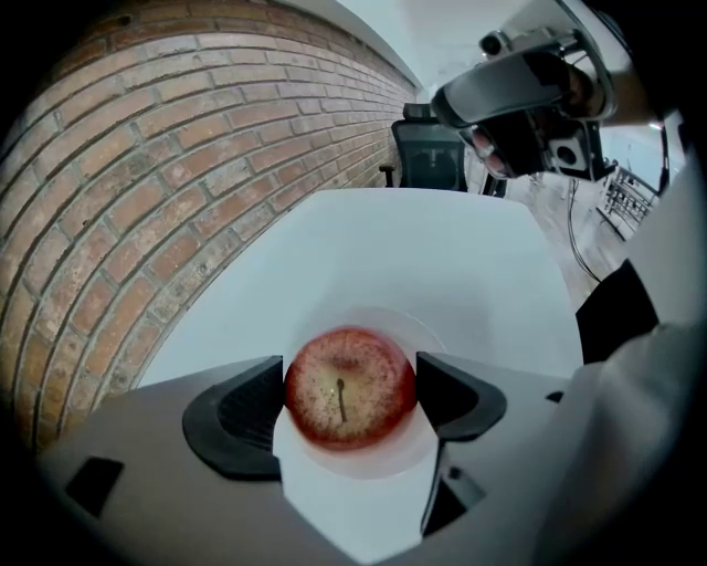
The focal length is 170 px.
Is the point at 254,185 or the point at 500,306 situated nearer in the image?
the point at 500,306

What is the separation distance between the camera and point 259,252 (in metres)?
0.32

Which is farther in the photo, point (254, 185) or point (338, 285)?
point (254, 185)

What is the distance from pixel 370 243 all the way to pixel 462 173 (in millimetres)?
1129

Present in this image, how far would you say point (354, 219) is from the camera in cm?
31.9

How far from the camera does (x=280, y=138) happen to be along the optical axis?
33.3 centimetres

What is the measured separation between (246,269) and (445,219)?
0.38 metres

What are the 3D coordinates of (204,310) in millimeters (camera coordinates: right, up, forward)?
(-265, -53, 238)

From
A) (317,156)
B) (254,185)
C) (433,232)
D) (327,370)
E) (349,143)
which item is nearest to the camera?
(327,370)

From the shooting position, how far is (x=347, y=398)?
76 millimetres

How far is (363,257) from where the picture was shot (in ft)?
0.79

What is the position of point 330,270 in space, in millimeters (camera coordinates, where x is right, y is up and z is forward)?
(-32, 15, 238)

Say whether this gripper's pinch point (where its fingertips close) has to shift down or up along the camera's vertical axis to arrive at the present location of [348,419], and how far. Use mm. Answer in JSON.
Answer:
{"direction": "down", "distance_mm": 19}

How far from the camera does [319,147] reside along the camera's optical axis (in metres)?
0.46

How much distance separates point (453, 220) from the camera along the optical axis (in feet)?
0.83

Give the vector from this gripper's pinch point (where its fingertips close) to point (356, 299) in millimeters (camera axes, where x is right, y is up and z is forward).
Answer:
(-4, 31, 87)

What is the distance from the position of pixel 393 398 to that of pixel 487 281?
18.0 cm

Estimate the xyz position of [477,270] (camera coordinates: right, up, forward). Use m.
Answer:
(0.158, 0.013, 0.182)

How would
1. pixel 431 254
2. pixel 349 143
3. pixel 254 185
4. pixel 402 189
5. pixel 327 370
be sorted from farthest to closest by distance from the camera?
pixel 349 143 → pixel 402 189 → pixel 254 185 → pixel 431 254 → pixel 327 370

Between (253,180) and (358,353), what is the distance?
0.42 metres

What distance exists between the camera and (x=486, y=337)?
134mm

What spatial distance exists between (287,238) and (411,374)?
0.33 metres

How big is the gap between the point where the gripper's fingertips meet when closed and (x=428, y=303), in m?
0.10

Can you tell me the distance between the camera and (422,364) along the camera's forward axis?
0.09m

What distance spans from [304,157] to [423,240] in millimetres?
437

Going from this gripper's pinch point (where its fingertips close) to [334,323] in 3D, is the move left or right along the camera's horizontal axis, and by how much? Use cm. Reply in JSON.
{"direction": "left", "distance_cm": 2.9}

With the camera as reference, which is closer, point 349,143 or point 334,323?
point 334,323
